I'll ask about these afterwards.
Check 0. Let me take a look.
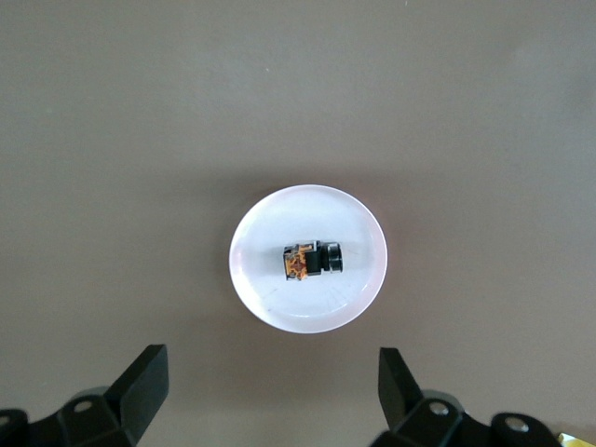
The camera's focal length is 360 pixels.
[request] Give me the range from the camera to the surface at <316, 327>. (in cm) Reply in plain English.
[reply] Around 44.9 cm.
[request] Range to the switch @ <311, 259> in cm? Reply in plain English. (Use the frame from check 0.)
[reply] Depth: 41.0 cm.
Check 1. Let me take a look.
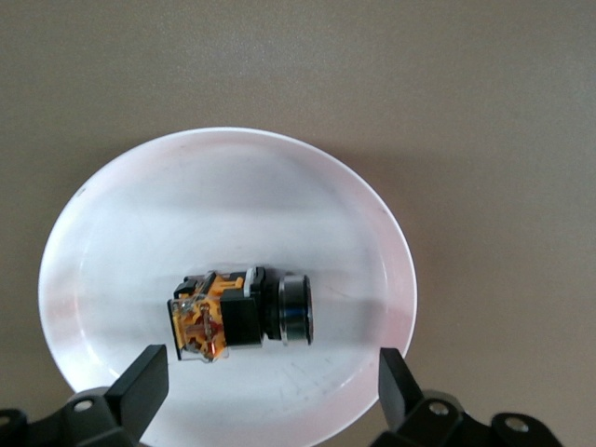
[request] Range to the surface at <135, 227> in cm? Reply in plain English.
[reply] I'd estimate 17.8 cm.
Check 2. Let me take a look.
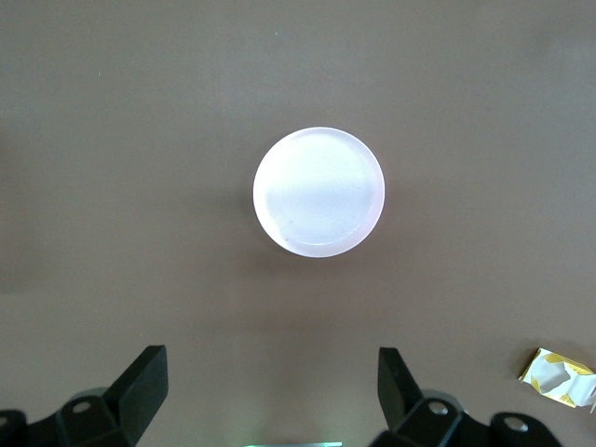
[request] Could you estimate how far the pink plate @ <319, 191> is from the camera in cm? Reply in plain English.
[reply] I'd estimate 52.0 cm.
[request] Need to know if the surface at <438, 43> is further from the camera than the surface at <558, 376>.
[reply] no
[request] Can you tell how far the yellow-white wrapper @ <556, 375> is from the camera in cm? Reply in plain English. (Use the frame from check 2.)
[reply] Roughly 59.7 cm from the viewpoint.
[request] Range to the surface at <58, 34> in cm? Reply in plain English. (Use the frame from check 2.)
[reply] Somewhere near 46.1 cm.
